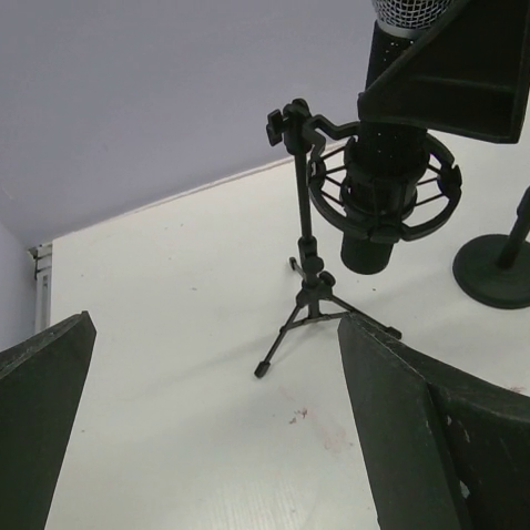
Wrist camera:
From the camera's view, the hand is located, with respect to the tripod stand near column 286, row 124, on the left.
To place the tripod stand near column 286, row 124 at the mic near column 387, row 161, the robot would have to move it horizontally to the right in the image.
